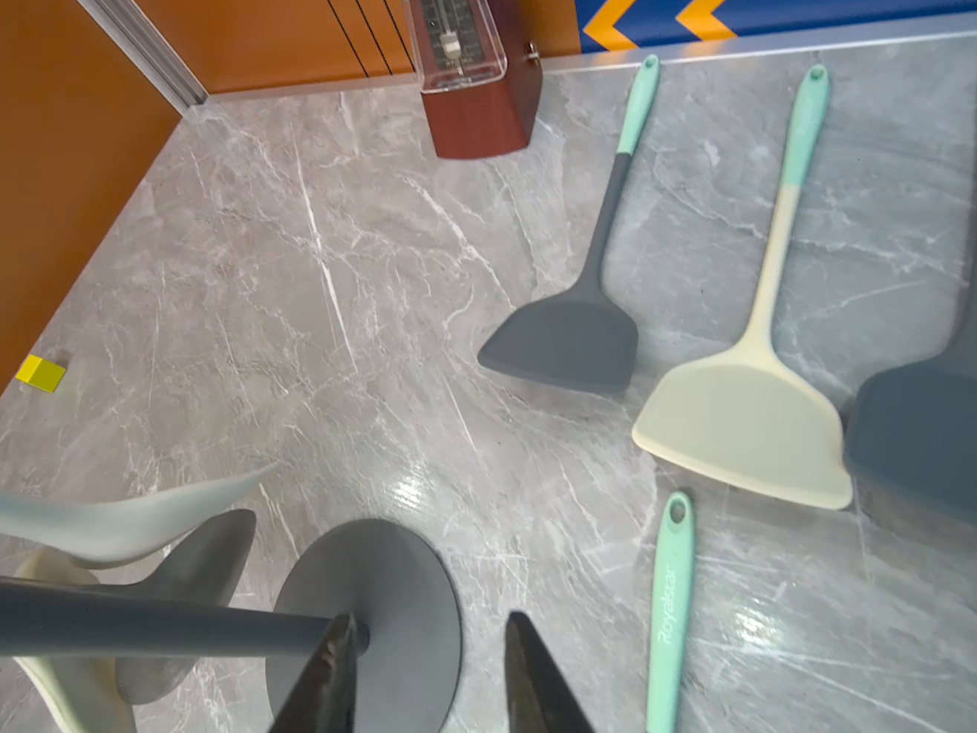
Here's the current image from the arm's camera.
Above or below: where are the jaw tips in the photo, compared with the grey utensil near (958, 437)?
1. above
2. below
2
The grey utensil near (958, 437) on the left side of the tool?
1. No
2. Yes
1
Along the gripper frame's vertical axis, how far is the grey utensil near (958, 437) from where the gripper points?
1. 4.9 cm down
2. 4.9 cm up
1
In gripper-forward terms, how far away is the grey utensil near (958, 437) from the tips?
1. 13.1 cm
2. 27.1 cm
1
